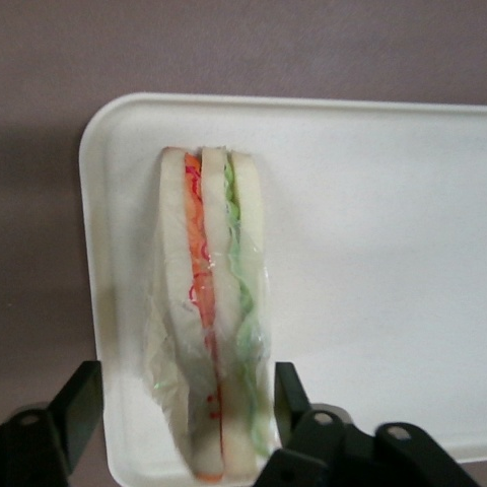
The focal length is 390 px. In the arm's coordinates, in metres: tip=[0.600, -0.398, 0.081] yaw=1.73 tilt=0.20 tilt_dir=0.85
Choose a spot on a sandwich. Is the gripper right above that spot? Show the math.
Sandwich: pixel (212, 305)
Going straight down, the gripper lands at: (190, 374)
Offset right in the image ≈ 0.010 m
Offset up in the image ≈ 0.029 m
Image right, in the arm's axes = (cos(yaw), sin(yaw)) = (cos(1.73), sin(1.73)) = (-0.159, 0.987)
Image up, in the arm's axes = (-sin(yaw), cos(yaw)) = (-0.987, -0.159)
Move = offset right × image right + offset up × image up = 0.010 × (-0.159, 0.987) + 0.029 × (-0.987, -0.159) = (-0.030, 0.005) m
Goal = tip + move = (0.600, -0.398) + (-0.030, 0.005) = (0.570, -0.393) m
Distance to move = √((-0.030)² + 0.005²) = 0.030 m
Lined up (within 0.02 m)? 0.030 ≥ 0.02, so no
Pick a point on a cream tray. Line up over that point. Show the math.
Cream tray: pixel (379, 255)
Going straight down, the gripper lands at: (190, 374)
Offset right in the image ≈ 0.126 m
Offset up in the image ≈ 0.017 m
Image right, in the arm's axes = (cos(yaw), sin(yaw)) = (cos(1.73), sin(1.73)) = (-0.159, 0.987)
Image up, in the arm's axes = (-sin(yaw), cos(yaw)) = (-0.987, -0.159)
Move = offset right × image right + offset up × image up = 0.126 × (-0.159, 0.987) + 0.017 × (-0.987, -0.159) = (-0.037, 0.122) m
Goal = tip + move = (0.600, -0.398) + (-0.037, 0.122) = (0.563, -0.276) m
Distance to move = √((-0.037)² + 0.122²) = 0.127 m
Lined up before the move (within 0.02 m)? 0.127 ≥ 0.02, so no
